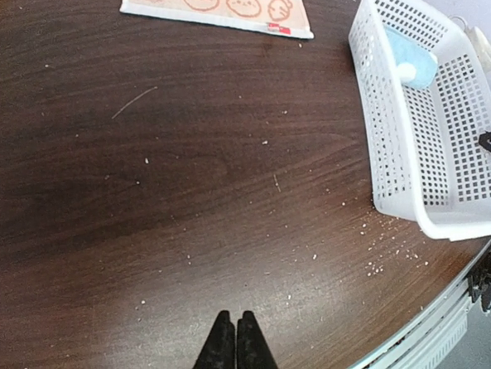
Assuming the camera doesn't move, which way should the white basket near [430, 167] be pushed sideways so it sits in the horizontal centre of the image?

left

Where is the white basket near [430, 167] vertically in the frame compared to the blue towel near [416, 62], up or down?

down

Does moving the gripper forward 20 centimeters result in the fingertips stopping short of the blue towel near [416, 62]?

yes

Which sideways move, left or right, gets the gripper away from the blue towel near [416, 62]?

left

